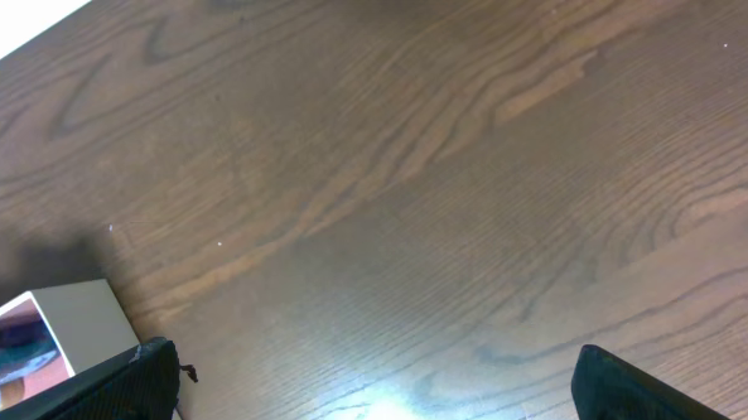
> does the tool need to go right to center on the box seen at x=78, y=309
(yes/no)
No
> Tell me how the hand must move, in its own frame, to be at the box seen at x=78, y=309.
Left by 27.7 cm, down by 16.0 cm and forward by 24.1 cm
